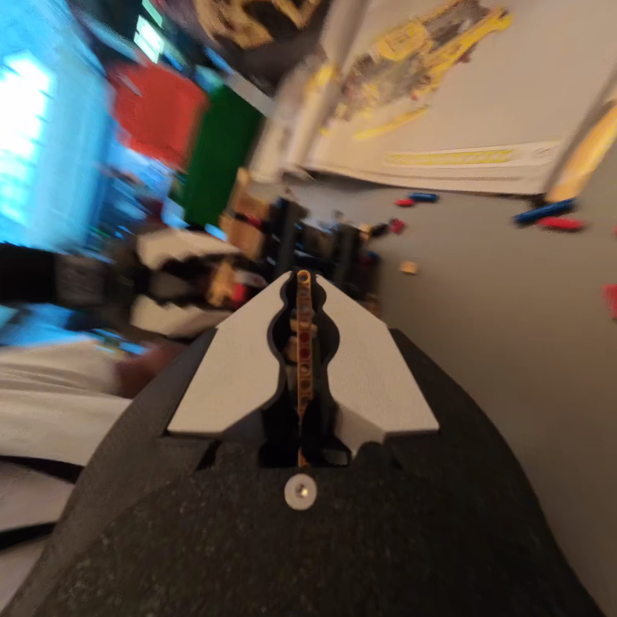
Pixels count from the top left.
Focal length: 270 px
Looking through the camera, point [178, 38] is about 3.66 m away.
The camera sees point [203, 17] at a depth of 0.42 m.
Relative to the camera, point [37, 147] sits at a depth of 3.92 m.
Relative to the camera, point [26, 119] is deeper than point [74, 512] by 3.74 m.
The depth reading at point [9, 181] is 3.83 m.
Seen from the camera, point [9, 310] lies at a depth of 3.89 m.
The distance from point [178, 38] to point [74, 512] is 5.47 m.
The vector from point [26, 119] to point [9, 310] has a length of 2.73 m.
